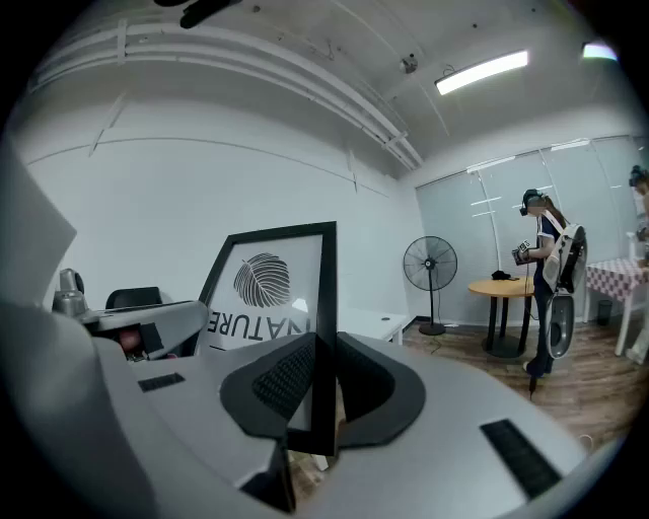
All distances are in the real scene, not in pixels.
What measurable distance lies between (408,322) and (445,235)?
1573 millimetres

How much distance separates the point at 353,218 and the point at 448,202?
1749 millimetres

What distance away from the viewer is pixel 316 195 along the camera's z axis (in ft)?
4.495

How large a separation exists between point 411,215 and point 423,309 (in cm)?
170.2

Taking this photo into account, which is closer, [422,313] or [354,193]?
[354,193]

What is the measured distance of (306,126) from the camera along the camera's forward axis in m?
1.399

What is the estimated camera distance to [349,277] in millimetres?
1513

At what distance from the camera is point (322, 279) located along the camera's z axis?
13.7cm

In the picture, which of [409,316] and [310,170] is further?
[409,316]

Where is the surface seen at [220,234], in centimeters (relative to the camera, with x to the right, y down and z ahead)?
(-66.1, -14.3, 86.0)

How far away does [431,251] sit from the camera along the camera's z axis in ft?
6.624

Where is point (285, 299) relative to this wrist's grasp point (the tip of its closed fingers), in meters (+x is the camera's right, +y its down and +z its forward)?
(-0.029, -0.014, 0.028)

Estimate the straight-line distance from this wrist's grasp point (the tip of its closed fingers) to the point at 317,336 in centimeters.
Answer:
0.6

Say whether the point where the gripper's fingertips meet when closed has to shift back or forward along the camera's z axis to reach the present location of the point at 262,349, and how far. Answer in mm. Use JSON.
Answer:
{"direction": "back", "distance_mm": 30}

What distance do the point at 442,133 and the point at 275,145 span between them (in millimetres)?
2719

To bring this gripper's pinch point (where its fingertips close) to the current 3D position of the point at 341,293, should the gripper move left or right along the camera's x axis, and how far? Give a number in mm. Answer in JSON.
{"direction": "right", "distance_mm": 160}

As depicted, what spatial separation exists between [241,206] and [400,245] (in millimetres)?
2213

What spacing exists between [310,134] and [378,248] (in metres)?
1.577

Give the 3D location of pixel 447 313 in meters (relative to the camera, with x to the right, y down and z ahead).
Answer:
(2.044, 0.944, 2.076)

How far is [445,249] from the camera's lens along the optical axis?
188.5cm

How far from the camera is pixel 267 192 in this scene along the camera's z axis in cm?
107.6

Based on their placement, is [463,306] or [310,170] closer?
[310,170]

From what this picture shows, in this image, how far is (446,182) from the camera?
1948 millimetres

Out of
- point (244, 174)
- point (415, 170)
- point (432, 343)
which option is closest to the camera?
point (244, 174)

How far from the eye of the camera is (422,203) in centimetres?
231.8

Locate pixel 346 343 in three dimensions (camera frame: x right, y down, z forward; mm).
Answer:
(14, 56, 92)

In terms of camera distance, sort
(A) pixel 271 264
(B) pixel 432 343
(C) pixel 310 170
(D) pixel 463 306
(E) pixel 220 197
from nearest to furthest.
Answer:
(A) pixel 271 264 → (E) pixel 220 197 → (C) pixel 310 170 → (B) pixel 432 343 → (D) pixel 463 306
